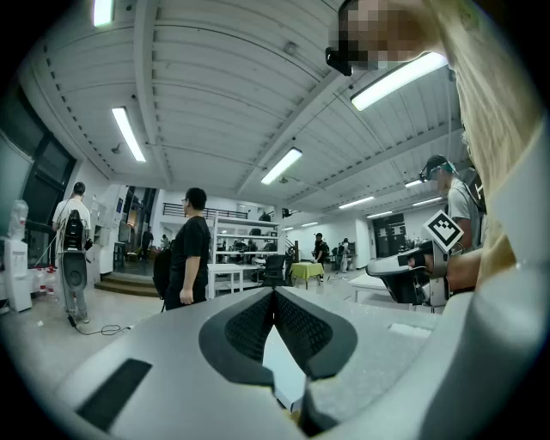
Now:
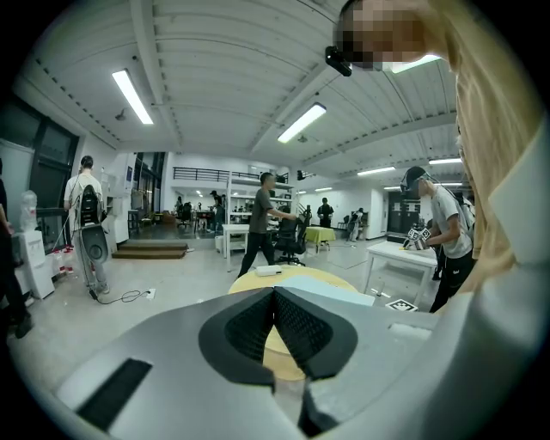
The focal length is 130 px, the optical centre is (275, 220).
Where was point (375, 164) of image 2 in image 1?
[355, 196]
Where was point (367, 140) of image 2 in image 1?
[344, 175]
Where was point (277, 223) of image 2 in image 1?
[264, 261]
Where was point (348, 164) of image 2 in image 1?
[329, 199]
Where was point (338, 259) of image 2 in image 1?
[330, 292]
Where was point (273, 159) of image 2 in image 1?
[259, 199]
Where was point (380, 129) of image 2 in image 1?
[354, 164]
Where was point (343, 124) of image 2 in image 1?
[320, 163]
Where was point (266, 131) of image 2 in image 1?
[251, 173]
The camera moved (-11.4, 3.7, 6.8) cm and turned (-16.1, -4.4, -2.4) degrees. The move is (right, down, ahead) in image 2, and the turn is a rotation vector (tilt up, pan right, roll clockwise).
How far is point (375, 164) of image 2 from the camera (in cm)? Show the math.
In image 1: (355, 196)
Lens distortion: too large to triangulate
Estimated depth: about 385.2 cm
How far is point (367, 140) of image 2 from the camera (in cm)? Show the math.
In image 1: (344, 175)
Lens distortion: too large to triangulate
Estimated depth: about 244.5 cm
